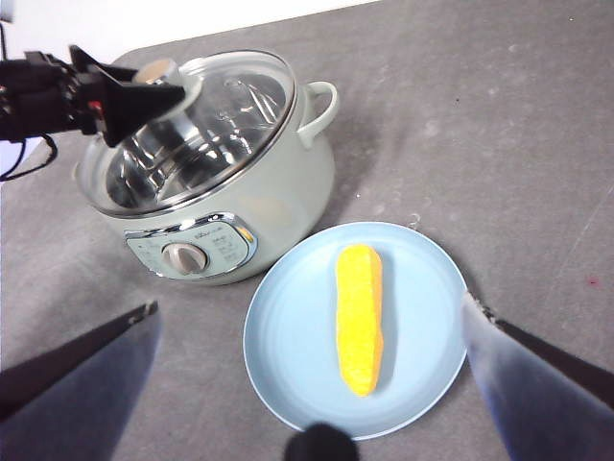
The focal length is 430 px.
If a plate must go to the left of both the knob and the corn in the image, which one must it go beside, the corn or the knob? The knob.
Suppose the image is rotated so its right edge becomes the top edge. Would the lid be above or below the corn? Below.
